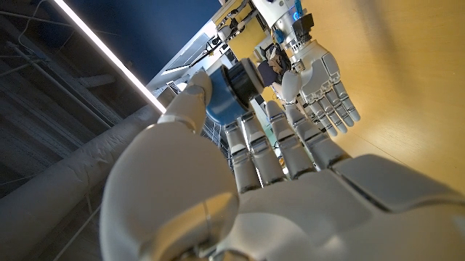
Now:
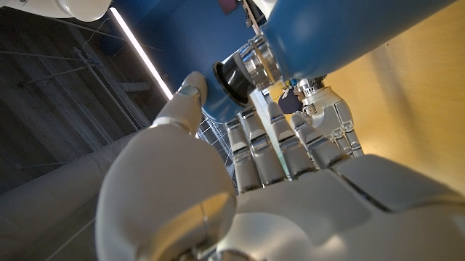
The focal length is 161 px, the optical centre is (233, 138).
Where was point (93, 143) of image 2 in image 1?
[61, 151]
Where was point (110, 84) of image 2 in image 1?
[66, 81]
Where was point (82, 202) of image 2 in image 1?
[65, 213]
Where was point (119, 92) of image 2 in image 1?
[79, 89]
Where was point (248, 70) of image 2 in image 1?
moved
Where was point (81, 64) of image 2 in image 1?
[22, 61]
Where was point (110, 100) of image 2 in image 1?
[70, 99]
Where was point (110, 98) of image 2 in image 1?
[69, 98]
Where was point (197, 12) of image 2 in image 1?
out of view
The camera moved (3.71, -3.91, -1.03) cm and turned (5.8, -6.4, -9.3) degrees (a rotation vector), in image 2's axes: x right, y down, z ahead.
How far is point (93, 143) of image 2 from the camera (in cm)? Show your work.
In image 1: (61, 151)
Lens distortion: small
Corrected for the turn = (61, 151) rotated by (-5.8, 6.4, 9.3) degrees = (94, 141)
Disparity in y = 141 - 143 = -2 px, too small to triangulate
Depth by eye: about 241.0 cm
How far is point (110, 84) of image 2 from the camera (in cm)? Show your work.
In image 1: (66, 81)
Lens distortion: small
Corrected for the turn = (66, 81) rotated by (-5.8, 6.4, 9.3) degrees = (113, 82)
Disparity in x = 113 - 110 = 3 px, too small to triangulate
Depth by eye: about 269.8 cm
